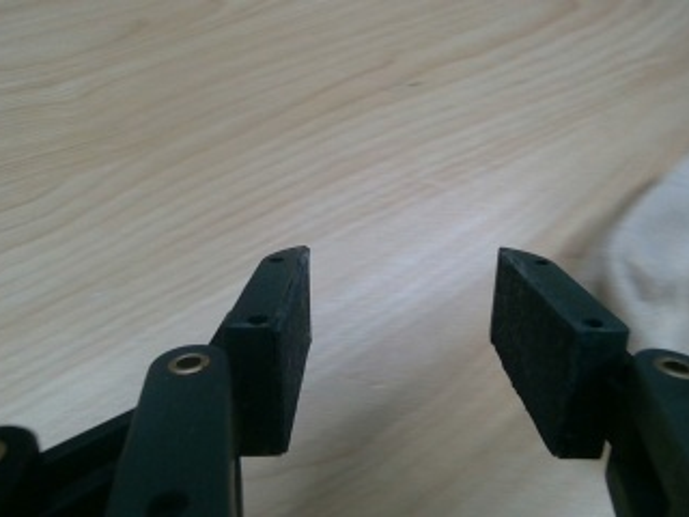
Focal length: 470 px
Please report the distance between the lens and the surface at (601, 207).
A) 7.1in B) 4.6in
A) 7.1in

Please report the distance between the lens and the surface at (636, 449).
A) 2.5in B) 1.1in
A) 2.5in

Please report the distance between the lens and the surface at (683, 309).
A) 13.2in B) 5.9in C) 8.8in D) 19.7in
B) 5.9in

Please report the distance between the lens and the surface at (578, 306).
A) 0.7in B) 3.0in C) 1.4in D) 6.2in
B) 3.0in

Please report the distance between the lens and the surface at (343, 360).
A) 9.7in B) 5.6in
B) 5.6in

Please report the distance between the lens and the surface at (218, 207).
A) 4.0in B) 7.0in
B) 7.0in

